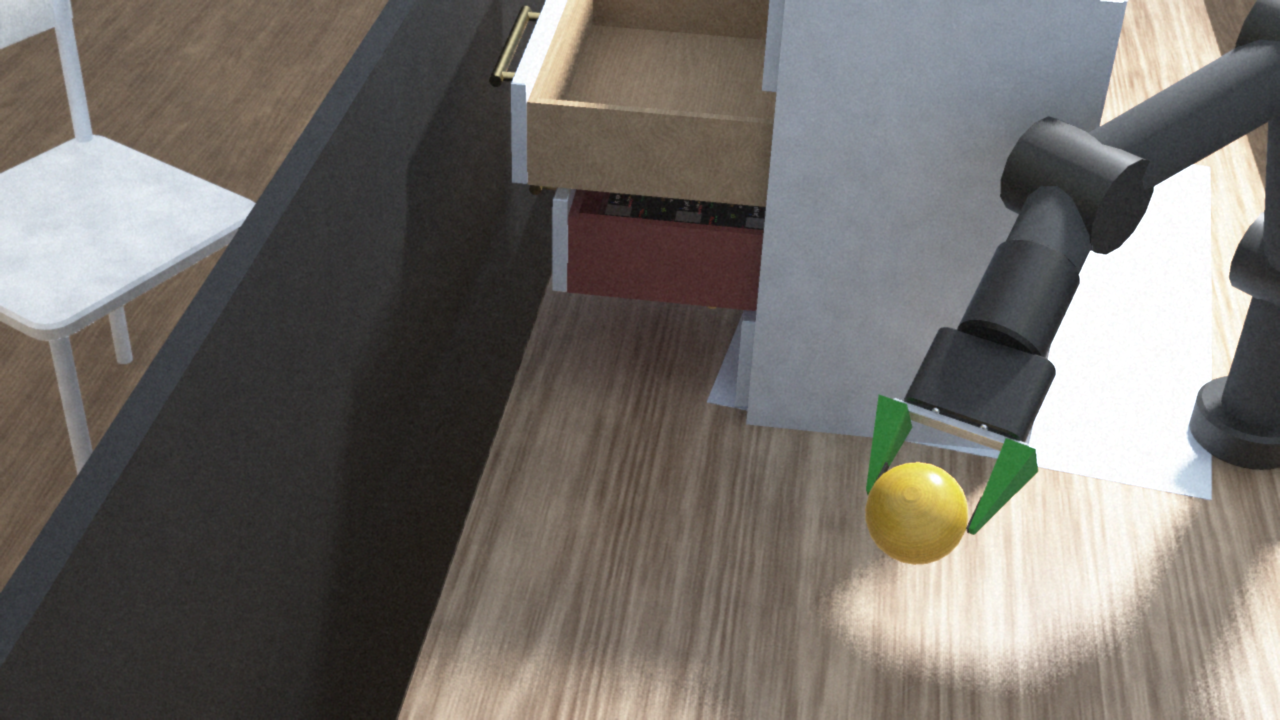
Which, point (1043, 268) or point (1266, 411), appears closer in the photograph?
point (1043, 268)

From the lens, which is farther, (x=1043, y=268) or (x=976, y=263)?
(x=976, y=263)

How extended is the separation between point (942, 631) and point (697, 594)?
18.5cm

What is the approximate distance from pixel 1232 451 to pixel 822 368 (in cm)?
35.4

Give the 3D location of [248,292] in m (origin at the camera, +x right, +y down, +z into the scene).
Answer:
(-0.226, -0.039, 0.959)

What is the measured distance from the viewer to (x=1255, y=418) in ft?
4.570

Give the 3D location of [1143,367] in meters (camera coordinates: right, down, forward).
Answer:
(0.461, 0.007, 1.518)

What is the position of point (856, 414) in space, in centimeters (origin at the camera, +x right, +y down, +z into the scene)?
(18.4, 4.6, 140.8)

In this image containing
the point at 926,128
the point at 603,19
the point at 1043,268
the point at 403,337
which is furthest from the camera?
the point at 603,19

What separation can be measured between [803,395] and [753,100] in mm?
267

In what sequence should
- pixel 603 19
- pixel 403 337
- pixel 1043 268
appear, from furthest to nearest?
pixel 603 19 > pixel 403 337 > pixel 1043 268

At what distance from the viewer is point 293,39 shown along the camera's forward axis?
417.2cm

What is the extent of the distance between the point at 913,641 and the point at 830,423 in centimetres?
24.8

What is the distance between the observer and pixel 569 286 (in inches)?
54.57

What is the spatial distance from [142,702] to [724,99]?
2.604 ft

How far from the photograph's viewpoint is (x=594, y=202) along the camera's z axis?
4.764 feet

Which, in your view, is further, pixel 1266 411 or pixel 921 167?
pixel 1266 411

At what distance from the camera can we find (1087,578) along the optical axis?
1.289 meters

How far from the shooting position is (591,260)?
1.368 meters

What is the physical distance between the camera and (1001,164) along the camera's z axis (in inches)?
49.40

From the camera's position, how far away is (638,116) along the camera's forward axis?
1285 mm

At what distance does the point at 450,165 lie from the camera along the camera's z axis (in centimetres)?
144.2

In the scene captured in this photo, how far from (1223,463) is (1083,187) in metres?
0.396
